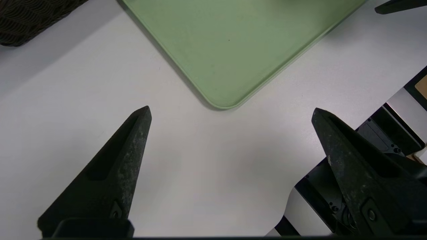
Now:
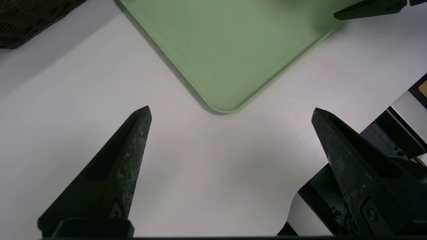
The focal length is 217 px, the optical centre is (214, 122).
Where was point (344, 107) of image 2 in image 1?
[341, 104]
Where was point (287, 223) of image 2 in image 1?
[284, 217]
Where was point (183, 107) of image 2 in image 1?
[183, 103]
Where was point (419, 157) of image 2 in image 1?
[415, 154]
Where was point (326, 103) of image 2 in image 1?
[323, 100]
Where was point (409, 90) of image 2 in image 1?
[404, 87]
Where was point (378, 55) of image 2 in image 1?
[374, 53]
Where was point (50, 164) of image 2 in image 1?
[53, 159]
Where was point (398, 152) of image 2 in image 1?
[394, 149]
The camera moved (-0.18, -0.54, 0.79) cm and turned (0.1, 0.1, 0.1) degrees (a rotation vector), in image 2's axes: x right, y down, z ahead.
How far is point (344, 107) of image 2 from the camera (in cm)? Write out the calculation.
In image 1: (341, 104)
Lens distortion: small
With the camera's turn undone = (341, 104) rotated by (-0.1, -0.1, -0.1) degrees = (340, 104)
Disparity in x = 340 − 344 = -4 px, too small to triangulate
Depth ≈ 32.3 cm
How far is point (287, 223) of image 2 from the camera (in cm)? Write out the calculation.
In image 1: (284, 217)
Lens distortion: small
With the camera's turn undone = (284, 217) rotated by (-0.1, -0.1, -0.1) degrees = (284, 217)
Disparity in y = 217 − 223 = -6 px, too small to triangulate
Depth ≈ 39.0 cm
